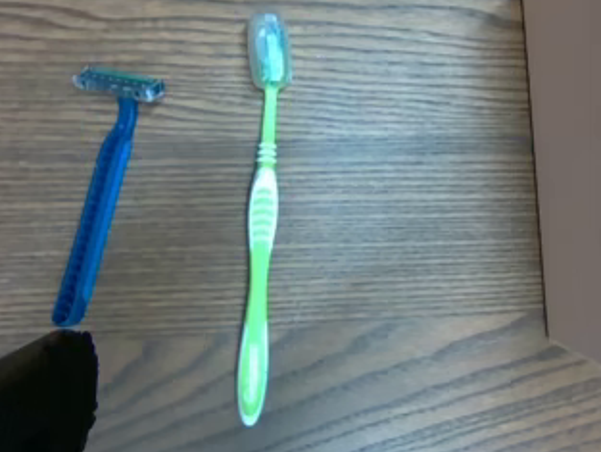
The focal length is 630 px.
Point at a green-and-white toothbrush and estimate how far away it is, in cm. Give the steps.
Position in the image: (265, 27)
Opposite edges: (259, 414), (270, 14)
Apparent size = sqrt((270 - 259)^2 + (414 - 14)^2) = 400 px
Actual size: about 18.2 cm
Distance from the camera = focal length * actual size / apparent size = 630 * 18.2 / 400 = 28.7 cm
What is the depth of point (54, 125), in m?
0.28
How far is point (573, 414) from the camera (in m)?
0.32
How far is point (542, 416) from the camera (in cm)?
31.4
